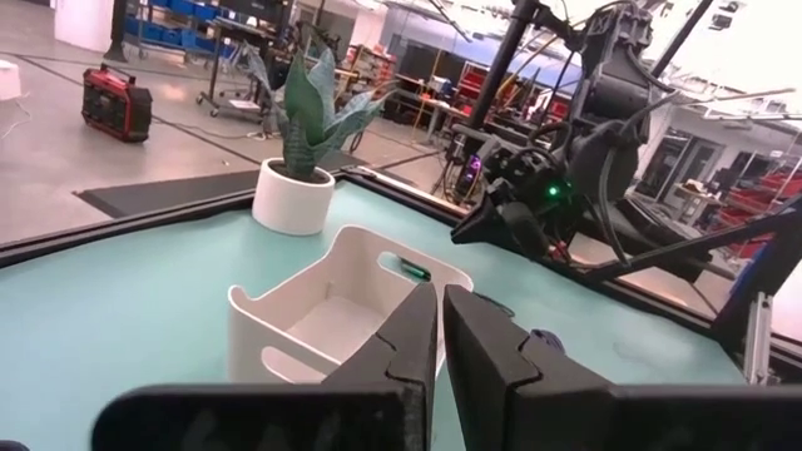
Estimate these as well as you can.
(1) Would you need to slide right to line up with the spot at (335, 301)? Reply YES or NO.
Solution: NO
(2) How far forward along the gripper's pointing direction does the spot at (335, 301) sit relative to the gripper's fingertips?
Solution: 0.284 metres
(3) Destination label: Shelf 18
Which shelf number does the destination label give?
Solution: Shelf 18
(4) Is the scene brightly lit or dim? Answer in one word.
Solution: Bright
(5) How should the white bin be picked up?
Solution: By its cut-out handles, keeping it level.
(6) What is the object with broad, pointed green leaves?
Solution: It is a potted plant in a white pot.
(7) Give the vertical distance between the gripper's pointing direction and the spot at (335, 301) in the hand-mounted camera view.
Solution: Down: 0.164 metres
